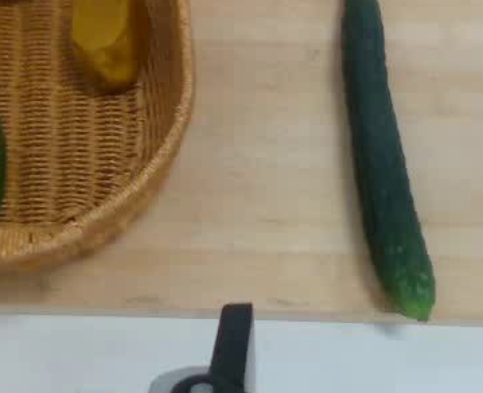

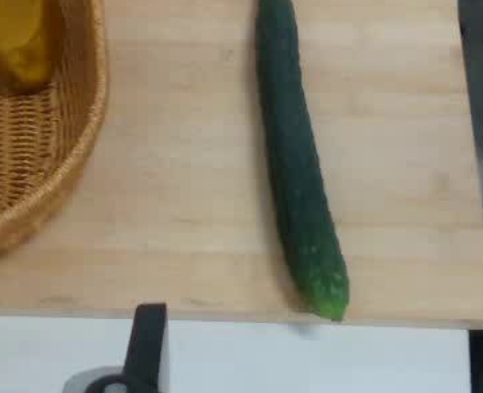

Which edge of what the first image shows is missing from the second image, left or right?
left
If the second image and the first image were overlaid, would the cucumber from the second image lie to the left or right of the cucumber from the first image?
left
